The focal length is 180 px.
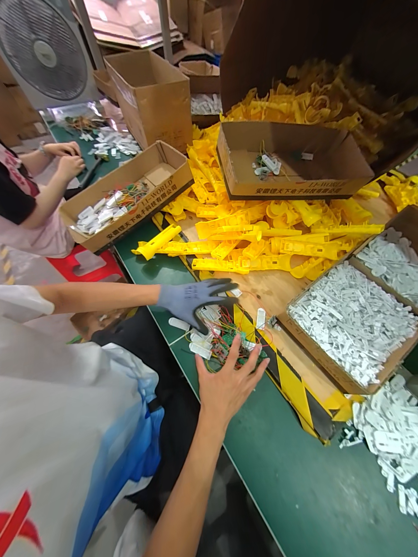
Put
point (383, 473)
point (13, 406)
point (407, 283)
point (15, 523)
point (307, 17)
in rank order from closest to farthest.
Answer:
point (15, 523) < point (13, 406) < point (383, 473) < point (407, 283) < point (307, 17)

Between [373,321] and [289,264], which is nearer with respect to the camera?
[373,321]

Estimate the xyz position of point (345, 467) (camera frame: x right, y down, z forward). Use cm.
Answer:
(25.6, 35.4, 33.9)

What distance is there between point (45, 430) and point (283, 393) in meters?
0.400

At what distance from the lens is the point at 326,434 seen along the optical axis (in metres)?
0.354

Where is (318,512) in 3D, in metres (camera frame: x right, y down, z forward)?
(0.190, 0.407, 0.314)

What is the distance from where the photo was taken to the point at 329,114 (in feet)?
2.189

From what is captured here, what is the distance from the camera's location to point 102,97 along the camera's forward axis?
103.6 centimetres

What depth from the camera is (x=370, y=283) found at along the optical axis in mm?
467

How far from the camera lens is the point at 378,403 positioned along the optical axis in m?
0.374

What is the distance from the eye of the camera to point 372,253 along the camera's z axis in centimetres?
48.7

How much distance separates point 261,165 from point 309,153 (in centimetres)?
17.9

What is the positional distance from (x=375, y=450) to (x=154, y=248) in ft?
2.193

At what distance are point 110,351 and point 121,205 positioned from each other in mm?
460

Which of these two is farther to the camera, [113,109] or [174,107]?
[113,109]

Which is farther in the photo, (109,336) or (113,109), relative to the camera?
(113,109)

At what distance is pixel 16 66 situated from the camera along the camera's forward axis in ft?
2.937

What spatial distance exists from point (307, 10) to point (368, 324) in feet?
2.996

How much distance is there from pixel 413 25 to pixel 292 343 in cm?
139.7

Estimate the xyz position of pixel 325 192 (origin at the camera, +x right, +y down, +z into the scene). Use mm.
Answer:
(346, -256, 537)

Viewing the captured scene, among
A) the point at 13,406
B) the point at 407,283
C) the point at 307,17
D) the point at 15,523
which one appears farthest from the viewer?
the point at 307,17

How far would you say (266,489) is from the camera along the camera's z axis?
32.3 cm

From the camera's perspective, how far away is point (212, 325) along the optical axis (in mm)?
456
